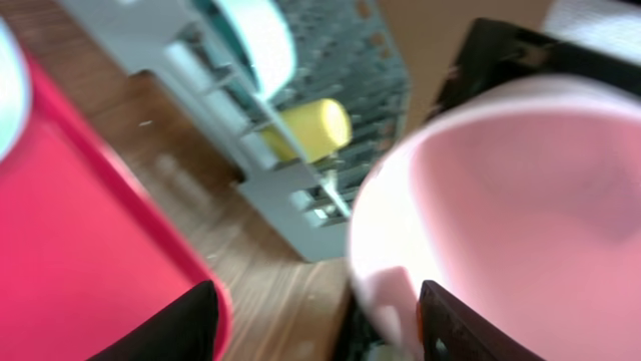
The range from the camera to the point at <296, 235> is 40.6 cm.
The image puts the point at <328, 17> at a depth of 57.6 cm.
Out of the point at <199, 125> and the point at <138, 257>, closest to the camera is the point at <138, 257>.
The distance separating the point at <138, 257> and the point at <328, 17> is roughly 49.7 cm.
The real-world distance between the point at <284, 133> and the point at <69, 79> is approximately 18.0 cm.
Measured from the camera, the point at <69, 79> is 26.0 cm away.
